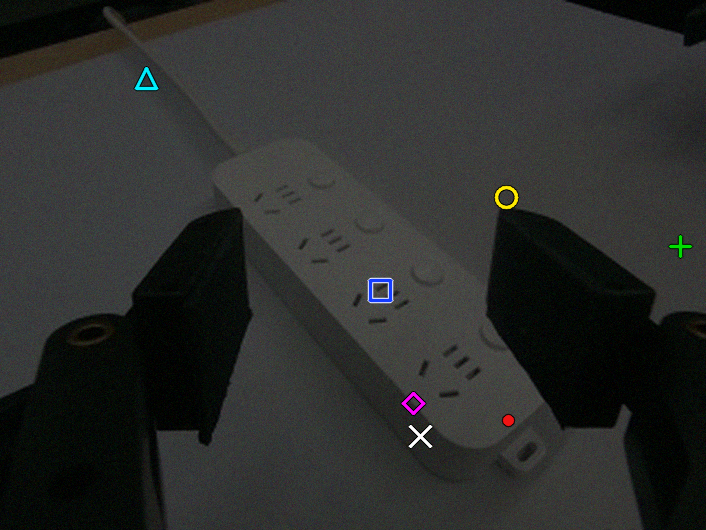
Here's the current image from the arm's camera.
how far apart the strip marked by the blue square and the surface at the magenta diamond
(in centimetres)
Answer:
5.5 cm.
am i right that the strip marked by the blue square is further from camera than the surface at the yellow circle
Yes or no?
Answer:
No.
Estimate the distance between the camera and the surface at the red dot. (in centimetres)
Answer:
17.9 cm.
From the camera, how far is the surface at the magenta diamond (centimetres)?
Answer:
18.1 cm.
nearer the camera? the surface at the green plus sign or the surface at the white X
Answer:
The surface at the white X.
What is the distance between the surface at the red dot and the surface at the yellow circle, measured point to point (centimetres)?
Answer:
17.5 cm.
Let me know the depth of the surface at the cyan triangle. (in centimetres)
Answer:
39.4 cm.
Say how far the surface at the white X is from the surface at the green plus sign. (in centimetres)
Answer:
21.6 cm.
